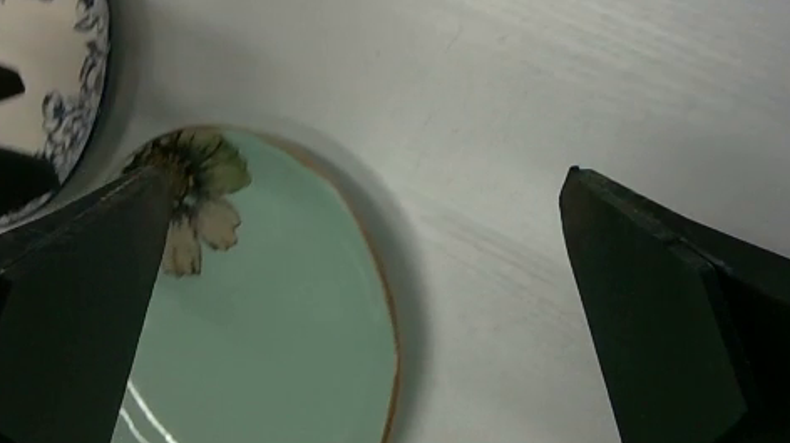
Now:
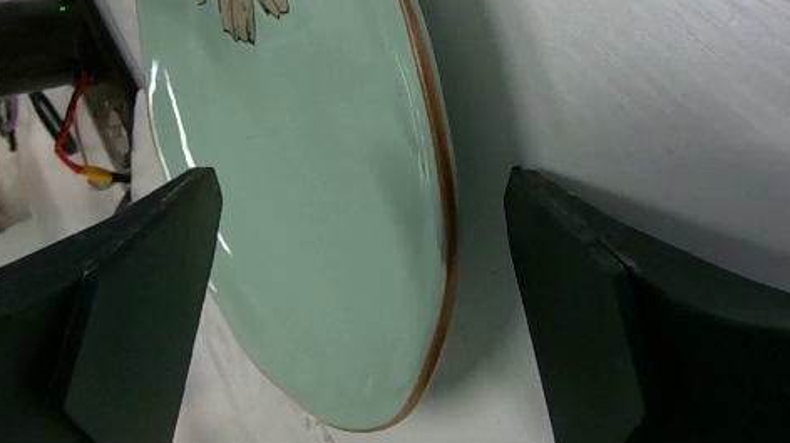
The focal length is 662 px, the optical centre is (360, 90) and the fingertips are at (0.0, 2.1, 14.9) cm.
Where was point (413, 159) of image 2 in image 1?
[365, 305]
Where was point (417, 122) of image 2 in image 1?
[368, 280]
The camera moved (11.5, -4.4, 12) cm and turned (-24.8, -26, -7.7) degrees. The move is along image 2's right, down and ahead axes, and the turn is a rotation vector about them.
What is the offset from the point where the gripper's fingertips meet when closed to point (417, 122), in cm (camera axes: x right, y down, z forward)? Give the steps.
In image 1: (368, 280)
Lens distortion: small
Corrected for the turn = (368, 280) rotated by (24.8, 26, 7.7) degrees = (683, 9)
Parallax in x = 683 - 417 = 266 px
Pixels from centre = 683 - 360 = 323 px
Depth = (focal length * move right - pixels from centre * move ahead) / parallax = (662 * 11.5 - 323 * 12) / 266 = (7613 - 3876) / 266 = 3737 / 266 = 14.0 cm
Right of the camera = (x - centre x) * depth / focal length = (417 - 360) * 14.0 / 662 = 1.2 cm
Down from the camera = (y - centre y) * depth / focal length = (122 - 90) * 14.0 / 662 = 0.7 cm
Offset = (right, down, depth) - fingertips = (1.2, 0.7, 14.0) - (0.0, 2.1, 14.9) = (1.2, -1.4, -0.9) cm
Is that point where the fingertips would close? maybe
